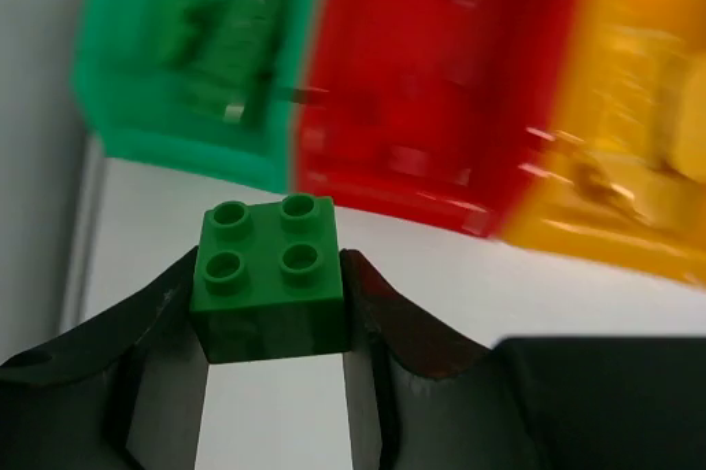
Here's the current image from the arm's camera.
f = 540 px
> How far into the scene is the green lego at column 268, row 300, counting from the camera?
~0.106 m
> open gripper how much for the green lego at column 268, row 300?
~0.031 m
